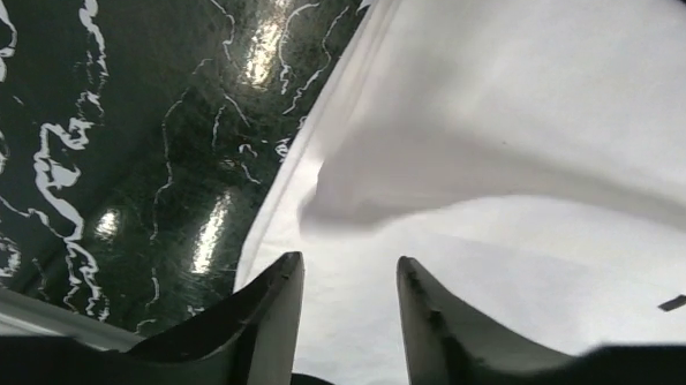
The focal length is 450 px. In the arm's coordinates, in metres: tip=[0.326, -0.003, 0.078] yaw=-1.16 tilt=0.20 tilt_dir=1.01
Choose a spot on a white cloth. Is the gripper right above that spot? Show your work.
White cloth: at (520, 105)
Where the gripper would land: (367, 159)
Error right in the picture: about 0.058 m
Error up in the picture: about 0.031 m
Picture right, in the arm's axes = (cos(yaw), sin(yaw)) = (cos(-1.16), sin(-1.16)) = (0.399, -0.917)
Picture up, in the arm's axes = (-sin(yaw), cos(yaw)) = (0.917, 0.399)
Move = error right * picture right + error up * picture up = 0.058 * (0.399, -0.917) + 0.031 * (0.917, 0.399) = (0.052, -0.041) m
New position = tip + move = (0.326, -0.003) + (0.052, -0.041) = (0.378, -0.044) m
Length of the move = sqrt(0.052^2 + (-0.041)^2) = 0.066 m
Lined up (within 0.02 m)? 0.066 >= 0.02, so no
